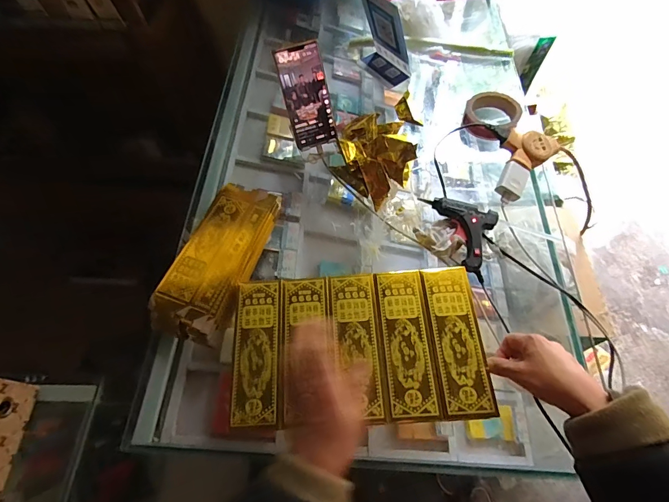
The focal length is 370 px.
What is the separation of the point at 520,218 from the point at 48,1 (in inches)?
46.64

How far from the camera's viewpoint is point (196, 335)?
517 millimetres

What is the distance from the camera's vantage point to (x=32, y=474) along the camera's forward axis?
2.204 ft

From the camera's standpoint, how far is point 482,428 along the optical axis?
60.3 centimetres

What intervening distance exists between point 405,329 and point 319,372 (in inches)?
5.75

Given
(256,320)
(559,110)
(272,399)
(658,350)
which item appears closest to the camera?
(272,399)

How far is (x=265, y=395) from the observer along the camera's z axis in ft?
1.512

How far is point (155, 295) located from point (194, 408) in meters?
0.171

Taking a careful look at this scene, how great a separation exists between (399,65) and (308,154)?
300 mm

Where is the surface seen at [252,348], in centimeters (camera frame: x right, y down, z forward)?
(-10.7, 12.8, 48.9)

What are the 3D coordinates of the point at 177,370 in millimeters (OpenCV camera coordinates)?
(-226, 173, 536)

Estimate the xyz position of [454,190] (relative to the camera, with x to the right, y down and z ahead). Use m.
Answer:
(0.278, -0.140, 0.858)

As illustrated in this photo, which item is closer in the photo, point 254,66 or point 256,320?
point 256,320

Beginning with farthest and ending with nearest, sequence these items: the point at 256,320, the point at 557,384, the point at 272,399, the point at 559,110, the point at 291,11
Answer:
the point at 559,110 → the point at 291,11 → the point at 256,320 → the point at 272,399 → the point at 557,384

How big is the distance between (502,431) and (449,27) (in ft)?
3.605

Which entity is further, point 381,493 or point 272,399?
point 381,493

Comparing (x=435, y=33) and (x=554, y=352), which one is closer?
(x=554, y=352)

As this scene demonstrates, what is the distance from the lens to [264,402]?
1.497ft

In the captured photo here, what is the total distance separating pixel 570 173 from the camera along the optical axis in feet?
5.230

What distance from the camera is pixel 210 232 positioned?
1.935 ft

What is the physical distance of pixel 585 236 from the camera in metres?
1.434

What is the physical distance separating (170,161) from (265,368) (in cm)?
105.4

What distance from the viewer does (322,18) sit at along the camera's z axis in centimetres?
101.6
